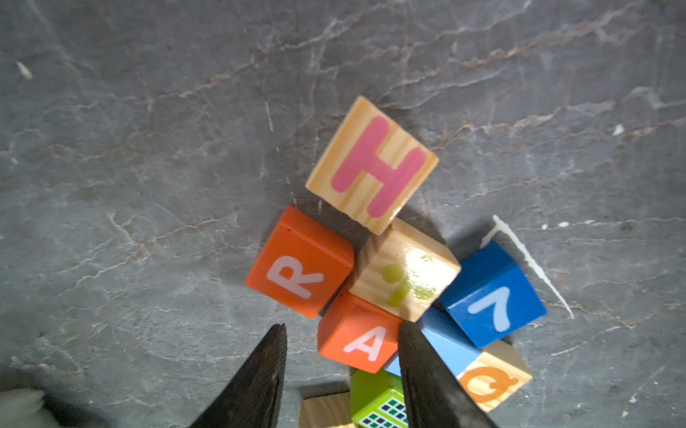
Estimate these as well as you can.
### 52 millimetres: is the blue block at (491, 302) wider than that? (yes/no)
No

